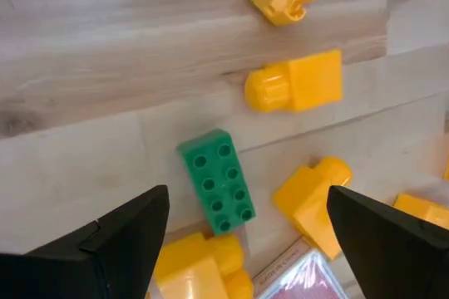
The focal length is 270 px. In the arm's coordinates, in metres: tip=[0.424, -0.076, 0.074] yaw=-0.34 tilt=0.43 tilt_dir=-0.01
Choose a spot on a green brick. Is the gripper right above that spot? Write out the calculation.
Green brick: at (207, 152)
Where the gripper would land: (205, 164)
Gap right in the picture ≈ 0.002 m
Gap up in the picture ≈ 0.007 m
Picture right, in the arm's axes = (cos(yaw), sin(yaw)) = (cos(-0.34), sin(-0.34)) = (0.943, -0.333)
Picture up, in the arm's axes = (-sin(yaw), cos(yaw)) = (0.333, 0.943)
Move = gap right · picture right + gap up · picture up = 0.002 · (0.943, -0.333) + 0.007 · (0.333, 0.943) = (0.004, 0.006) m
Goal = tip + move = (0.424, -0.076) + (0.004, 0.006) = (0.428, -0.070) m
Distance to move = √(0.004² + 0.006²) = 0.007 m
Lined up (within 0.02 m)? 0.007 < 0.02, so yes
